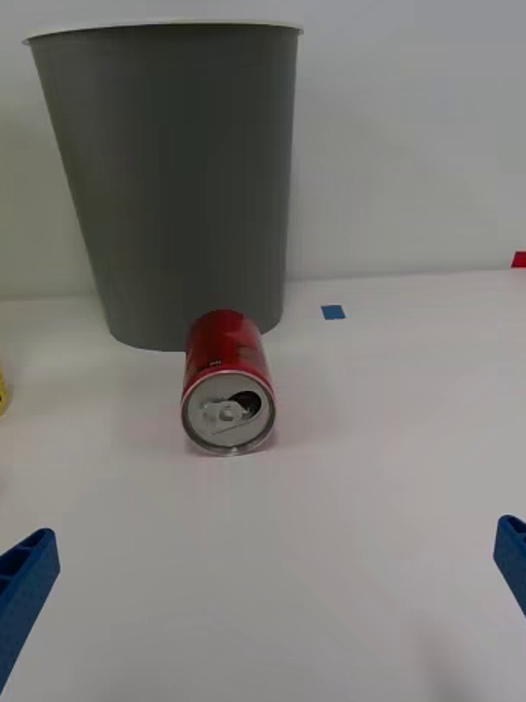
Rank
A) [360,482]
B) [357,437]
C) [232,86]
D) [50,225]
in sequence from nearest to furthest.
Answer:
1. [360,482]
2. [357,437]
3. [232,86]
4. [50,225]

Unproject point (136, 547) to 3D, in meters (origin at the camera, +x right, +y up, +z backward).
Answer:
(-0.057, -0.090, -0.268)

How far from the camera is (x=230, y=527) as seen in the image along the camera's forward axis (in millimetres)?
277

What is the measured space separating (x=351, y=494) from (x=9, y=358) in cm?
31.7

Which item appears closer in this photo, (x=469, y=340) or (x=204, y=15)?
(x=469, y=340)

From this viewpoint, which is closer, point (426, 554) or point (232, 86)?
point (426, 554)

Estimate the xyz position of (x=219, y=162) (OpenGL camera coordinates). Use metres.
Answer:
(-0.030, 0.132, -0.419)

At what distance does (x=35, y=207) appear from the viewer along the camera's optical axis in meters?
0.596

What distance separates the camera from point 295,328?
513 millimetres

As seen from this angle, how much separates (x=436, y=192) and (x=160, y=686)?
0.546 meters

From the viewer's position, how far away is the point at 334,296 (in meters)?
0.587

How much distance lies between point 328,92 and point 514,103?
18.7cm

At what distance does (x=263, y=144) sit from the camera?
0.438 meters

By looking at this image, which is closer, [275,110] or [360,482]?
[360,482]

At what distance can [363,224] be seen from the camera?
62.6 cm

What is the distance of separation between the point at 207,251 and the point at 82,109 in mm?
126

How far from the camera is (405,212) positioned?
0.623 metres

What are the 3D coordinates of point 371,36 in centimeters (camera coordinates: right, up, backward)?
(10.0, 29.0, -54.9)

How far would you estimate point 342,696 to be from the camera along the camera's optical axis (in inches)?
7.66

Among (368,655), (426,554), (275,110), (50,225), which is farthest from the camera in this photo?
(50,225)

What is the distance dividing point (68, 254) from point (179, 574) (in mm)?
448

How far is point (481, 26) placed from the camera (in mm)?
552

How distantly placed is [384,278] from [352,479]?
1.218 ft
